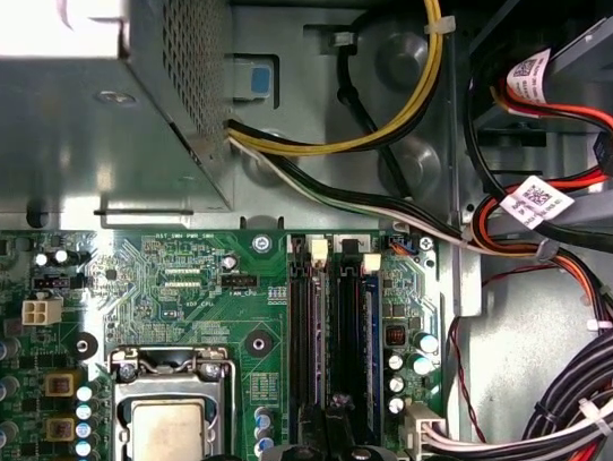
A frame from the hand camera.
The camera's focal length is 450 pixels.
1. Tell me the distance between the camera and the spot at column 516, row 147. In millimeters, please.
about 214 millimeters
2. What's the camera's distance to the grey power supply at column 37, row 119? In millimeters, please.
about 77 millimeters
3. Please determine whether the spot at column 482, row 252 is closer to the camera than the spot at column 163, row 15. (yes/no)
no
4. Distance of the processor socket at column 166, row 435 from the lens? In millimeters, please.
about 180 millimeters
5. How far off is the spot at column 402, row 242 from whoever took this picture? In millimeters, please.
about 199 millimeters
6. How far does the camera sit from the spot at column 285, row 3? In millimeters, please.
about 216 millimeters
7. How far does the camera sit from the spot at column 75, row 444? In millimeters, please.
about 178 millimeters
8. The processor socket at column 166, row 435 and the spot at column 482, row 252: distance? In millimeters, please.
about 151 millimeters
